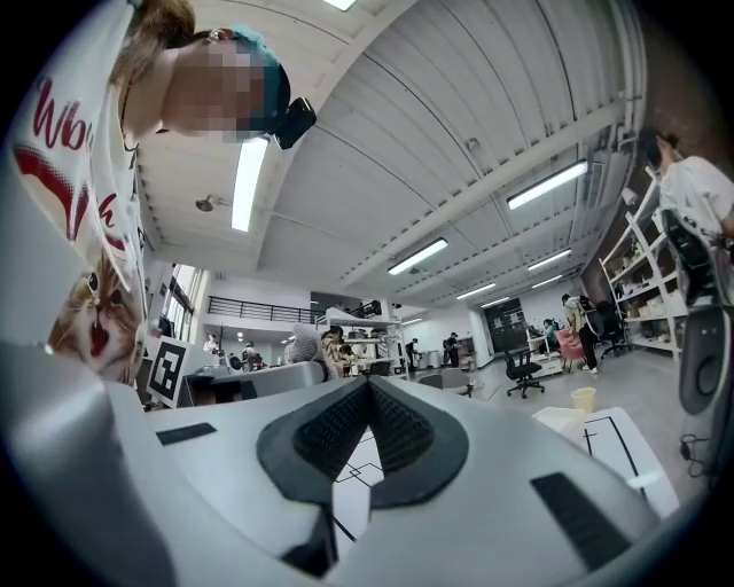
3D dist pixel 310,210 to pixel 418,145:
1.53 m
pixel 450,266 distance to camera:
4.09 m
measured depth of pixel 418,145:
1.43 m
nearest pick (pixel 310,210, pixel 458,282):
pixel 310,210
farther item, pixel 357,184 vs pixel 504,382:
pixel 504,382
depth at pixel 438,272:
4.32 m
